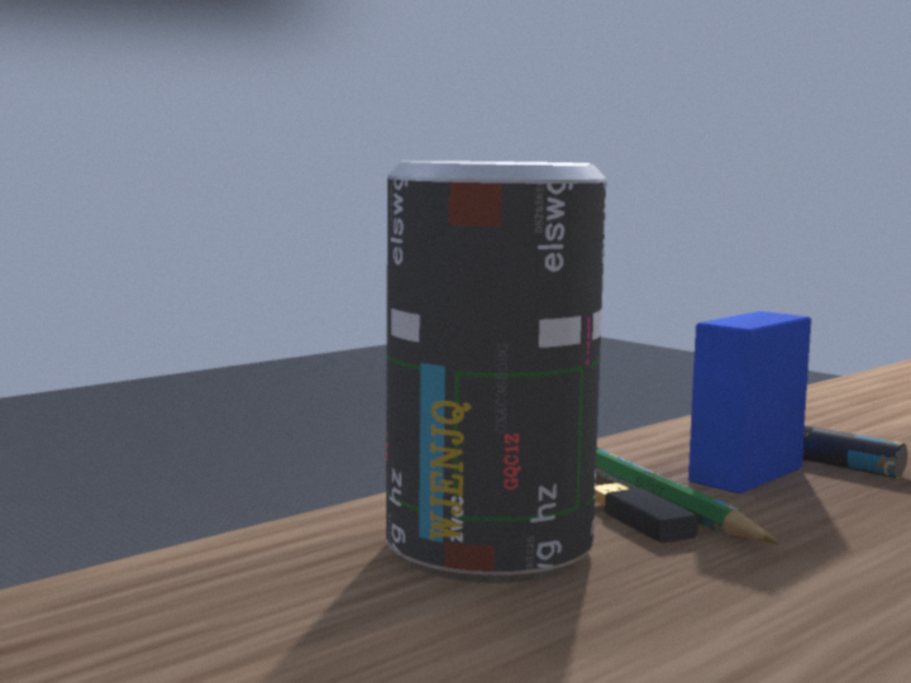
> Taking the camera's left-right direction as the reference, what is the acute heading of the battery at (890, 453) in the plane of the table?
roughly 42 degrees
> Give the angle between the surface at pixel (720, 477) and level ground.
roughly 90 degrees
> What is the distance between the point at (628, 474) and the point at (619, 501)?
roughly 3.6 centimeters
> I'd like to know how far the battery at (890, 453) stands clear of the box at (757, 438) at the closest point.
roughly 0.8 centimeters
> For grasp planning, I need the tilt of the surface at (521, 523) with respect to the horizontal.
roughly 90 degrees
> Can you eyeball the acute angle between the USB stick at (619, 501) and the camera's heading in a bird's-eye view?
roughly 25 degrees
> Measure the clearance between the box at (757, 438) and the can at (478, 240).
roughly 7.8 centimeters
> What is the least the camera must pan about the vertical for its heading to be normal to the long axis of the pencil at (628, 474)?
roughly 64 degrees
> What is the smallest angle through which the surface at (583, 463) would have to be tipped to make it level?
roughly 90 degrees
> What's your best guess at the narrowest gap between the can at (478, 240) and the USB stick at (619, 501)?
roughly 2.0 centimeters
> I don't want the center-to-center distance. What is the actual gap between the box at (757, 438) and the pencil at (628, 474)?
roughly 2.0 centimeters
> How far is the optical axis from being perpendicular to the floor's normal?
roughly 10 degrees
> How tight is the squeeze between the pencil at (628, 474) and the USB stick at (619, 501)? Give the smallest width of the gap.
roughly 0.6 centimeters
